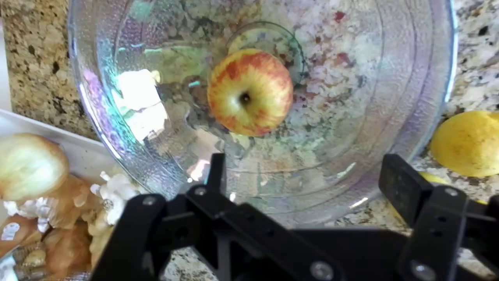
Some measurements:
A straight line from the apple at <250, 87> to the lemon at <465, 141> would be 0.198 m long.
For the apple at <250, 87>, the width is 0.077 m.
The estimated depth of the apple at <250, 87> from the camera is 0.251 m.
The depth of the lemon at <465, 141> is 0.256 m.
